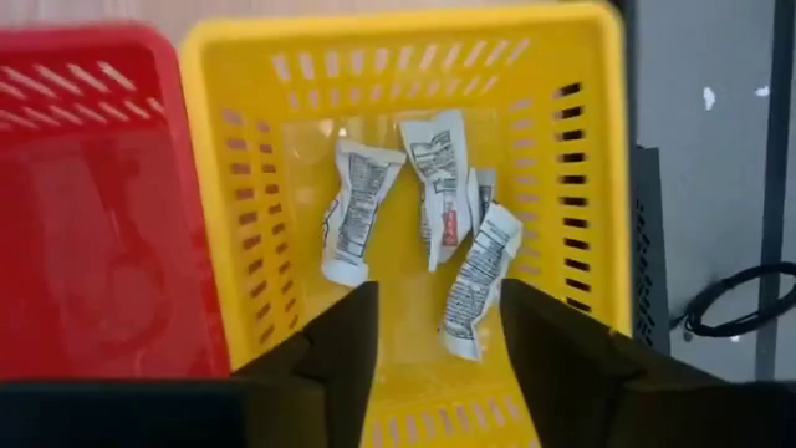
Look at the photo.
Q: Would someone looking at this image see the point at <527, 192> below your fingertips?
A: No.
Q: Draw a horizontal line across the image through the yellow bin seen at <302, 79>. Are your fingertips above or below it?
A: Below.
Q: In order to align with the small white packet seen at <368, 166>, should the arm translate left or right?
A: Left.
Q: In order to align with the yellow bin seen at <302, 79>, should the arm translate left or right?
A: Left.
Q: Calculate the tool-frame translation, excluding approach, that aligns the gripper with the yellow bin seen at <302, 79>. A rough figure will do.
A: 0.04 m left; 0.05 m up.
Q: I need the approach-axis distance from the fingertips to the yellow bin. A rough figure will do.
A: 0.03 m.
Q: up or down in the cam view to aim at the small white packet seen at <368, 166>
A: Up.
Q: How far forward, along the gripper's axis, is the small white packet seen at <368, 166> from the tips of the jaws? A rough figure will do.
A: 0.05 m.
